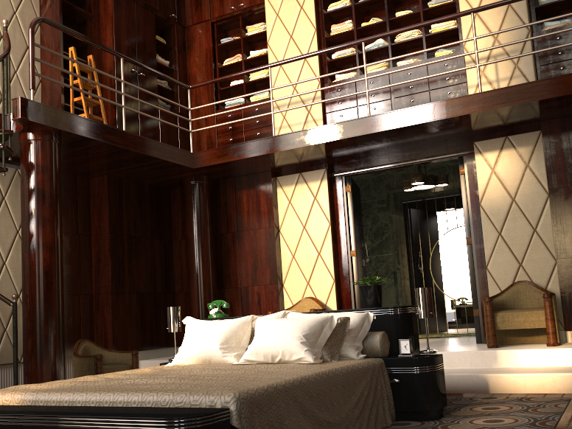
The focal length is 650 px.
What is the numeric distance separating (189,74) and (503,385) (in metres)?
5.09

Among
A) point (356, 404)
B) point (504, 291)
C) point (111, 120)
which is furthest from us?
point (111, 120)

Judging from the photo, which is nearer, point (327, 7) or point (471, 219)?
point (471, 219)

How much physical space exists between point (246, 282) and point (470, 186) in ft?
8.23

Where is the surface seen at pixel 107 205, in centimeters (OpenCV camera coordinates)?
(-183, -9, 666)

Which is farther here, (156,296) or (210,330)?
(156,296)

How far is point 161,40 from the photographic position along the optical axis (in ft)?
25.1

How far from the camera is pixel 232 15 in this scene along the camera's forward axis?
7697 mm

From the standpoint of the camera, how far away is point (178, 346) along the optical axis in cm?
734

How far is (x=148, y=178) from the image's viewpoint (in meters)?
6.99

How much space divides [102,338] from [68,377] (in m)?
0.50

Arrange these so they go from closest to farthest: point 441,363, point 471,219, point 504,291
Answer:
point 441,363 < point 504,291 < point 471,219

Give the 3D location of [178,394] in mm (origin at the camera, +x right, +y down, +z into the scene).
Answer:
(-412, 687, 2461)

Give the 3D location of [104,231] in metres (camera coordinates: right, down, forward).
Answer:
(-1.86, 0.17, 6.64)

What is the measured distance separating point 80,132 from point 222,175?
2.08 meters

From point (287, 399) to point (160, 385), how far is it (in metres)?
0.53

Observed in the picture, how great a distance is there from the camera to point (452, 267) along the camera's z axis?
803cm

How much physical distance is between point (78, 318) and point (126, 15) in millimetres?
3246

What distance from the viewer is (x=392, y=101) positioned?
6659 mm

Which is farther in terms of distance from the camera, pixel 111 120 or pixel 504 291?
pixel 111 120

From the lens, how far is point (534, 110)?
217 inches

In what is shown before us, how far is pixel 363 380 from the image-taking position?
11.1ft

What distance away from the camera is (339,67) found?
7.31 m
